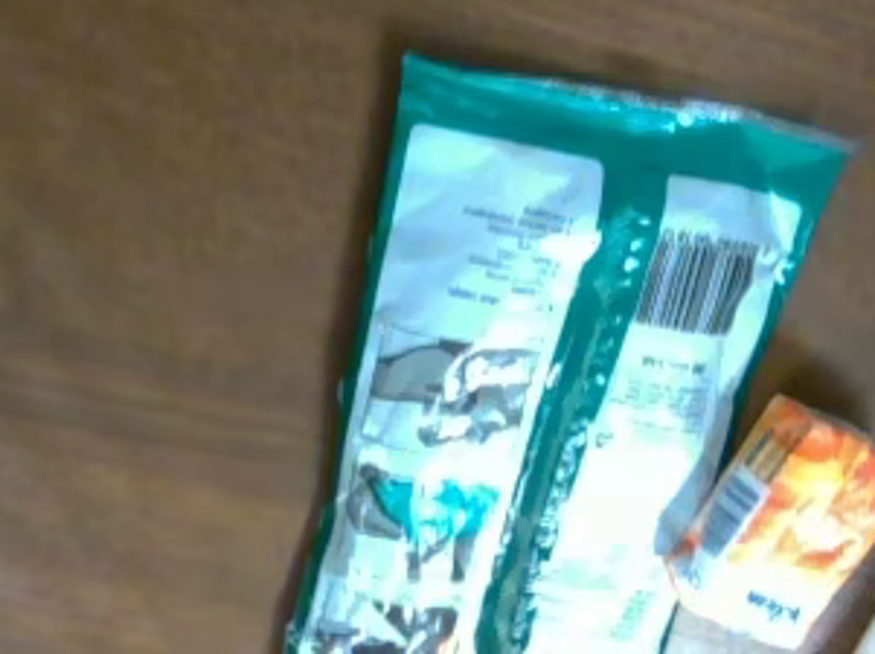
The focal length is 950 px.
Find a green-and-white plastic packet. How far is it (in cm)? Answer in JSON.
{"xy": [597, 213], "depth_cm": 28.1}
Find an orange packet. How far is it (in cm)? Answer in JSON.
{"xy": [797, 510], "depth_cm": 29.7}
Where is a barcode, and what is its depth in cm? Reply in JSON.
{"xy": [699, 274], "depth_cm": 29.0}
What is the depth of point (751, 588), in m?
0.305
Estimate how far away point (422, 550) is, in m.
0.309
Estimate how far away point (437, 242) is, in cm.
28.1
